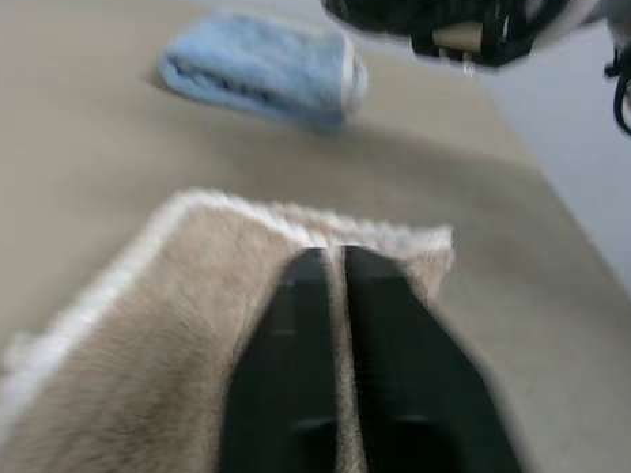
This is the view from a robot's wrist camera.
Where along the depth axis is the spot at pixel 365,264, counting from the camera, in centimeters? 8.7
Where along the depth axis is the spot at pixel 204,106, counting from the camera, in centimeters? 39.4
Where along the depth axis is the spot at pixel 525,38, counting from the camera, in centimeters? 19.8
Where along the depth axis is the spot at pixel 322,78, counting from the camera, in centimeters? 40.1
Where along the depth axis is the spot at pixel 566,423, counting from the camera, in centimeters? 22.9
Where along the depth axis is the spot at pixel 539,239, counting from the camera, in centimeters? 35.8
